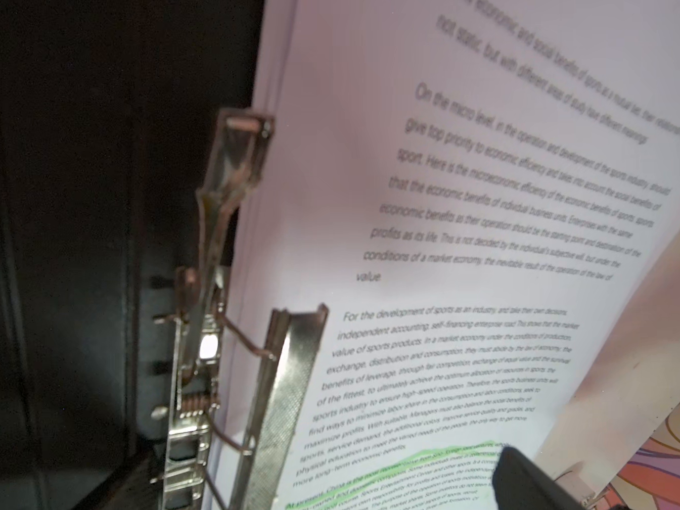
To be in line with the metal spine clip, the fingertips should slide 4.1 cm left.
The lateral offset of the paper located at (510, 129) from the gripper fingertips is 5.7 cm right.
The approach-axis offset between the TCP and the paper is 4.3 cm.
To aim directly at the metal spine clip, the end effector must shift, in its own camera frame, down.
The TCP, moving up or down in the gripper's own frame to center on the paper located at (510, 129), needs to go 8.0 cm up.
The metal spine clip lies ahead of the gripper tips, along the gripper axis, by 0.6 cm.
